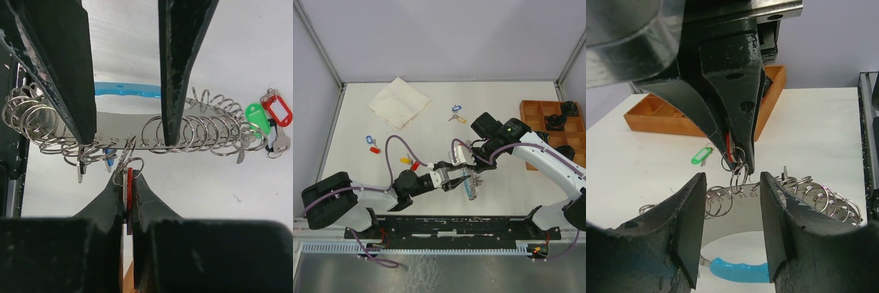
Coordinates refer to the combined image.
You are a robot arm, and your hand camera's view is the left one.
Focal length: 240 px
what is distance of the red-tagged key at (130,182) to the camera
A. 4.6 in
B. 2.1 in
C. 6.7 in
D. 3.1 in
A.
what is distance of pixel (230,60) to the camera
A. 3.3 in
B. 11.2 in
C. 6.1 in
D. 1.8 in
B.
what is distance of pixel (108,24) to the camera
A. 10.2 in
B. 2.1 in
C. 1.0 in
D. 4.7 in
A.
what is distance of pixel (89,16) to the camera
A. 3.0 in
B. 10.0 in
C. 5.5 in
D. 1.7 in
B.
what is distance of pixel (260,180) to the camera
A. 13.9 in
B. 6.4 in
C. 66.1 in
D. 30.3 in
A.
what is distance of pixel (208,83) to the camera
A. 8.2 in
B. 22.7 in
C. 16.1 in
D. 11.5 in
D.
